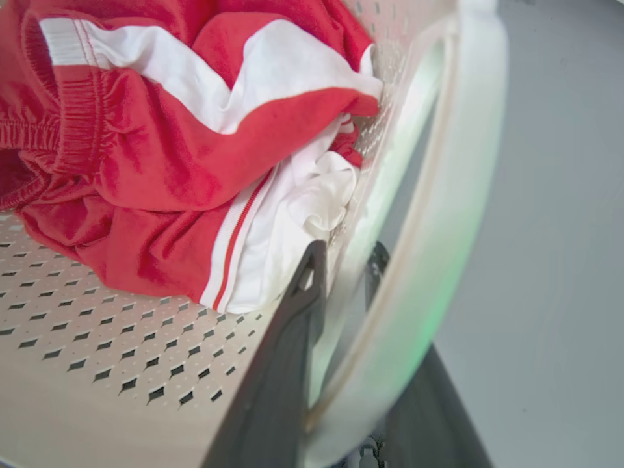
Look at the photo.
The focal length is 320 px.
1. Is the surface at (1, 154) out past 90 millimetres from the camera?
yes
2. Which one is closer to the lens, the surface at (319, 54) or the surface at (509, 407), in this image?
the surface at (319, 54)
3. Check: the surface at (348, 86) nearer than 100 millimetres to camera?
no
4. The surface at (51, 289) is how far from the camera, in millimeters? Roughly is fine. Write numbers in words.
two hundred three millimetres
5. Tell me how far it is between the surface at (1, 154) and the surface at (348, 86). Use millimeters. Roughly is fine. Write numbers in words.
two hundred twenty-nine millimetres
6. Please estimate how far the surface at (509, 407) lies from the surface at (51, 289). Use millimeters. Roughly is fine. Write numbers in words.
four hundred seventy millimetres
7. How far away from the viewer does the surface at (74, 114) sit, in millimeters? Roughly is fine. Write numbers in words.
one hundred eighty-seven millimetres
